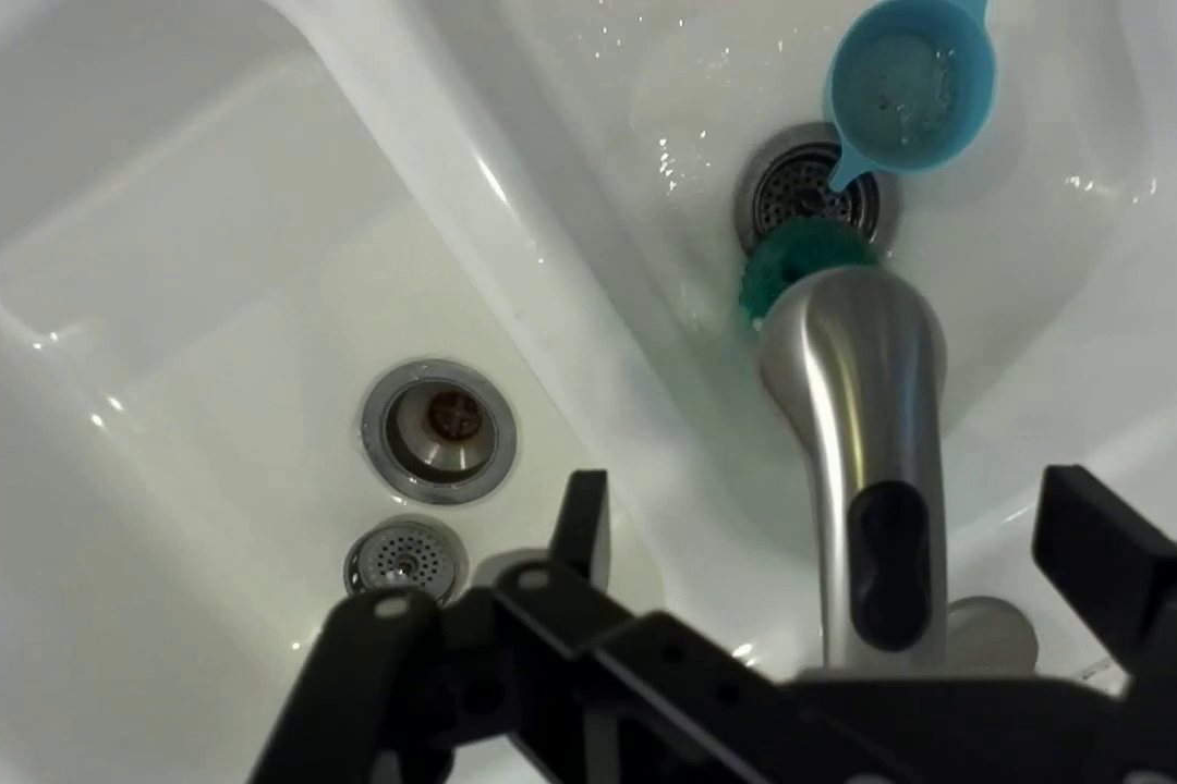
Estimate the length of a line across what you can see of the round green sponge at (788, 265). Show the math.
Physical size ≈ 8.4 cm
Edge pixels: (741, 291), (854, 230)
Size in pixels = sqrt((854 - 741)^2 + (291 - 230)^2) = 128 px
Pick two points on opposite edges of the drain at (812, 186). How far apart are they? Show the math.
Physical size ≈ 11.0 cm
Edge pixels: (736, 190), (896, 183)
Size in pixels = sqrt((896 - 736)^2 + (190 - 183)^2) = 160 px
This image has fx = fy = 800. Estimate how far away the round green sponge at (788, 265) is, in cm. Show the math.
Distance = focal length * physical size / size in pixels = 800 * 8.4 / 128 = 52.5 cm
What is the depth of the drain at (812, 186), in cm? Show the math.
Distance = focal length * physical size / size in pixels = 800 * 11.0 / 160 = 55.0 cm
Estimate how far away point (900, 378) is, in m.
0.209
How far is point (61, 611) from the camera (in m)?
0.511
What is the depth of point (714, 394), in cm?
54.4
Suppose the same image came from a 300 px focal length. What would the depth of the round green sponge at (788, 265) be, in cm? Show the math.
Distance = focal length * physical size / size in pixels = 300 * 8.4 / 128 = 19.7 cm
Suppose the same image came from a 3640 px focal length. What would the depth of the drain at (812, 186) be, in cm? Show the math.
Distance = focal length * physical size / size in pixels = 3640 * 11.0 / 160 = 250.2 cm
